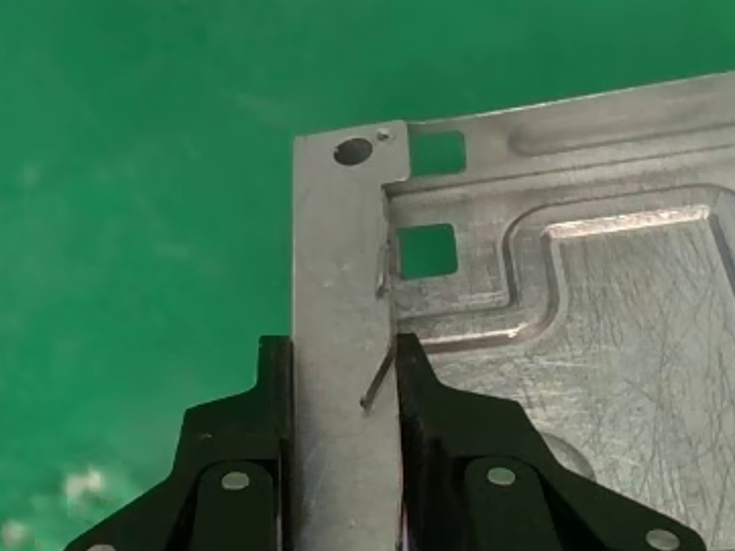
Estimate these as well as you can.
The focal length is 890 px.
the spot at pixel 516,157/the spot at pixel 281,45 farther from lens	spot at pixel 281,45
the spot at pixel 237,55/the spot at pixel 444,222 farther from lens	spot at pixel 237,55
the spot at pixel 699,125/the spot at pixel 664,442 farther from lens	spot at pixel 699,125
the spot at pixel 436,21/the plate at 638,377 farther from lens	spot at pixel 436,21
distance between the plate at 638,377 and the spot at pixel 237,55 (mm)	163
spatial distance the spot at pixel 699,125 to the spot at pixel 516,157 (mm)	41
